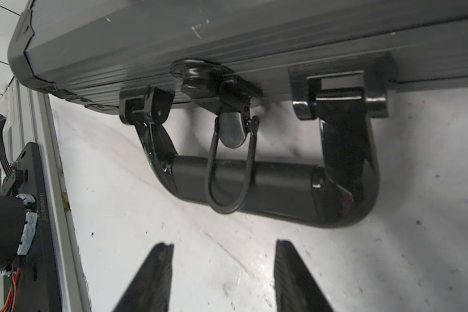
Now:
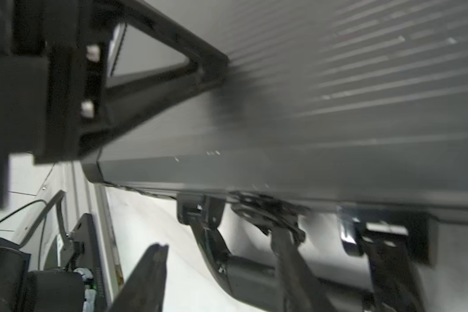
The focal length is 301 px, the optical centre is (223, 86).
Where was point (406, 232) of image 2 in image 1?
[363, 78]
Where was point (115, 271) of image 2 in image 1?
[61, 198]
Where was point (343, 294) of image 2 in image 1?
[290, 171]
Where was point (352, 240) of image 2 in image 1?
[305, 102]
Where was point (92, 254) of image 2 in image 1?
[36, 181]
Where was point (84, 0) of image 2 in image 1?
moved
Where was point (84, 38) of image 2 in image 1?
moved
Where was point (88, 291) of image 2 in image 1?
on the gripper
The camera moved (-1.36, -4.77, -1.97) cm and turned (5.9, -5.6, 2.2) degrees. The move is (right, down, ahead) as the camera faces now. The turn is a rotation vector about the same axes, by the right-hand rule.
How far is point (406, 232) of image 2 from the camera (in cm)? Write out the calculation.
Same point in image 1: (363, 78)
Lens distortion: small, but non-square pixels can throw off triangulation
Depth: about 11.6 cm
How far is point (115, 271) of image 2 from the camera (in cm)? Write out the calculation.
Same point in image 1: (61, 198)
Lens distortion: small, but non-square pixels can throw off triangulation
Depth: about 32.4 cm
